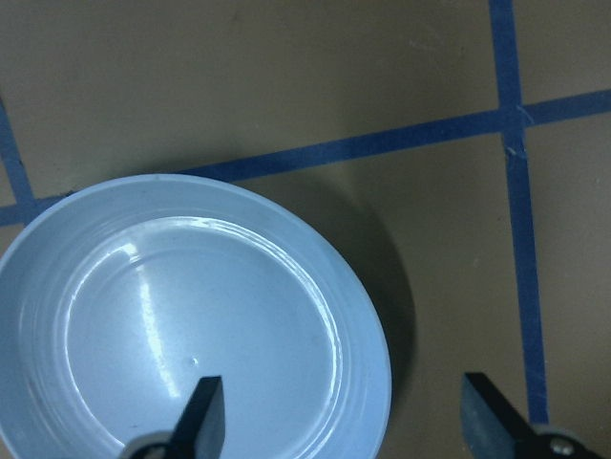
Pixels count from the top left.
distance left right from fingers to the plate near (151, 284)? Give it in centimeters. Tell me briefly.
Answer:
Something like 9.1 cm to the left.
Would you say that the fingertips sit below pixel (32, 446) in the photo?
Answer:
No.
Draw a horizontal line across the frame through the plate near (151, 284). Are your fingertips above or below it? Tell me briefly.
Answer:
In the frame, the fingertips are below the plate near (151, 284).
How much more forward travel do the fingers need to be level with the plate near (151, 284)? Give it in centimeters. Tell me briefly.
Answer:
About 6.4 cm along the axis.
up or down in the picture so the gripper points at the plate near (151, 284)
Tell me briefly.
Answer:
Up in the wrist-cam view.
